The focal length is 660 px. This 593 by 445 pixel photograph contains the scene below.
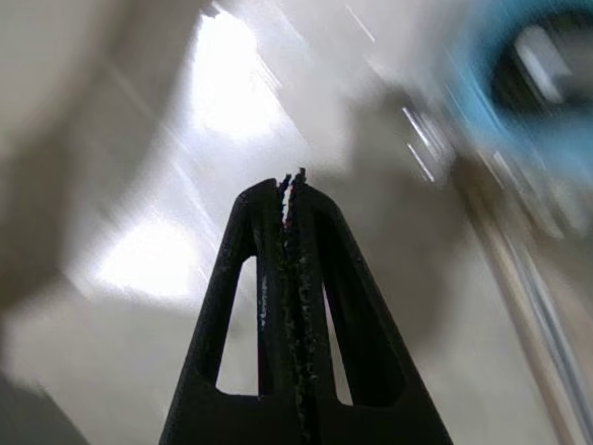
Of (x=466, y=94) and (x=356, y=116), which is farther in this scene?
(x=356, y=116)

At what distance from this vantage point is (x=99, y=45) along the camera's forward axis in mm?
531

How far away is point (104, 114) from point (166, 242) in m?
0.120

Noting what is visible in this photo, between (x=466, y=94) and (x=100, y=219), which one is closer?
(x=466, y=94)

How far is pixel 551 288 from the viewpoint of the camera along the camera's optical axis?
0.542m

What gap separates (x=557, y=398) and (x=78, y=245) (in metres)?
0.430

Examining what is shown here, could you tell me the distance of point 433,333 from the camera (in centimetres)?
58.3

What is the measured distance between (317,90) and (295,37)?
0.046m

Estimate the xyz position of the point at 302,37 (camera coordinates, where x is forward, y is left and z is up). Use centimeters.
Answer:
(53.1, -0.2, 14.8)

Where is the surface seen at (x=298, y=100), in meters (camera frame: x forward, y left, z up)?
(0.539, 0.001, 0.099)

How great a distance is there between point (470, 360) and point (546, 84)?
11.24 inches

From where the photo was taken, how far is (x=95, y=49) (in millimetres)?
531

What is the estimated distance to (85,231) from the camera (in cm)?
55.6

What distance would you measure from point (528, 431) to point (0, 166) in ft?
1.712

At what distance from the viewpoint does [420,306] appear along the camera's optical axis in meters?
0.579

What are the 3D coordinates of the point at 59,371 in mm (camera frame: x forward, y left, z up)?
(558, 211, -132)

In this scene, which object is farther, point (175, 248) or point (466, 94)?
point (175, 248)

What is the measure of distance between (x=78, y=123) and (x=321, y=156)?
207 mm

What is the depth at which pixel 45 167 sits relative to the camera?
0.550 meters

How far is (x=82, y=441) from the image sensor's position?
1.829ft

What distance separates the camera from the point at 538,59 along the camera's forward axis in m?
0.381
